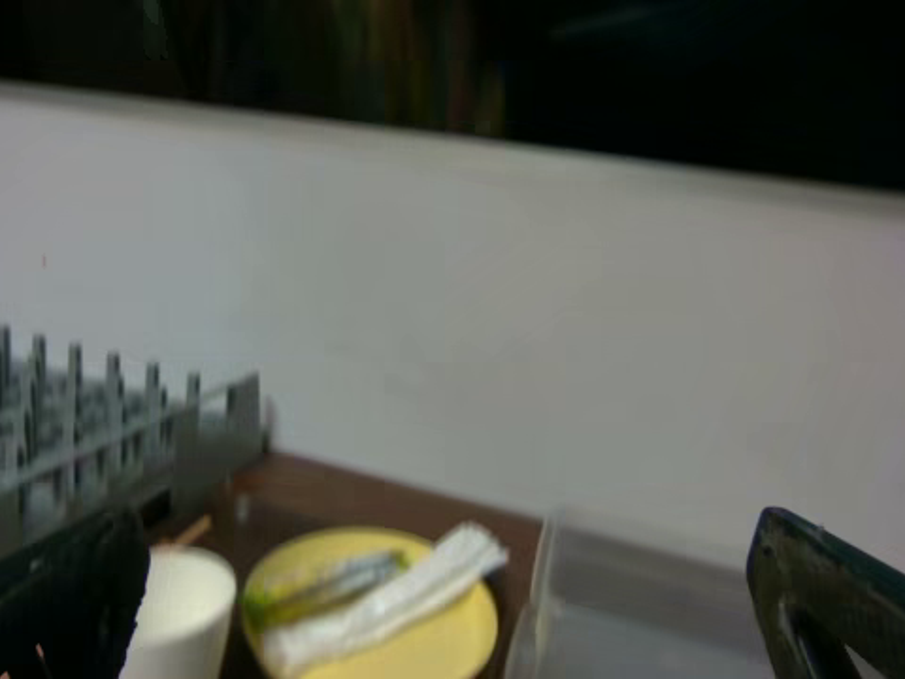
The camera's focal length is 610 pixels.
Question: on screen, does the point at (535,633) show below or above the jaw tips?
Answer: In the picture, the point at (535,633) is below the jaw tips.

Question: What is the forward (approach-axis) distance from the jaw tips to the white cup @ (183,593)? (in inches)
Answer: The approach depth from the fingertips to the white cup @ (183,593) is about 7.5 inches.

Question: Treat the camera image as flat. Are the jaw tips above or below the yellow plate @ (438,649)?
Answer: In the camera image, the jaw tips are above the yellow plate @ (438,649).

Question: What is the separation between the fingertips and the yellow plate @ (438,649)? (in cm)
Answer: The gap from the gripper tips to the yellow plate @ (438,649) is around 38.7 centimeters.

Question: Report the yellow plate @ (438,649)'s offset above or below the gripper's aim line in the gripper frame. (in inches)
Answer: The up/down offset of the yellow plate @ (438,649) from the tool axis, in the gripper's frame, is 12.2 inches down.

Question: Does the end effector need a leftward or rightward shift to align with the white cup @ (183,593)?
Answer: Measured against the claw, the white cup @ (183,593) lies left.

